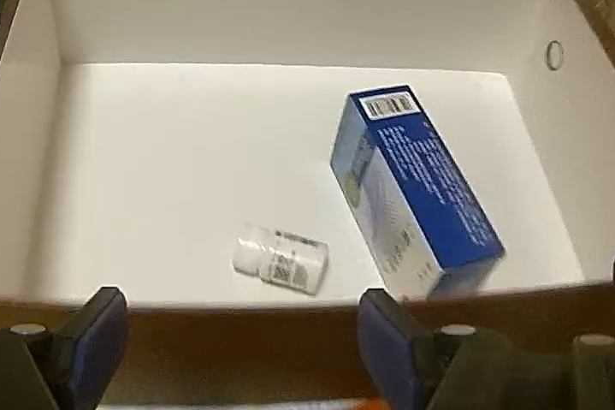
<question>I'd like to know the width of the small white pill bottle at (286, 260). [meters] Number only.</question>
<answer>0.029</answer>
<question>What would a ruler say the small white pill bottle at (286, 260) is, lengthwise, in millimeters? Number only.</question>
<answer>49</answer>
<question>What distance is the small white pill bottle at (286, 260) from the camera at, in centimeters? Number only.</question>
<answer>32.6</answer>
